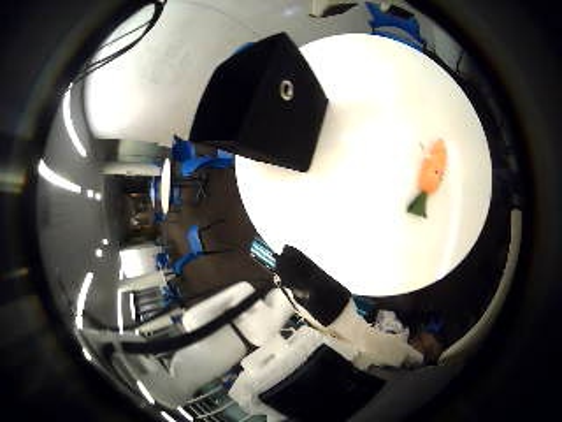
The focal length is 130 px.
depth at the point at (320, 178): 39.8 cm
the point at (373, 125)–the point at (158, 218) distance: 549.2 cm
dist the point at (197, 181) to the point at (266, 97): 328.4 cm
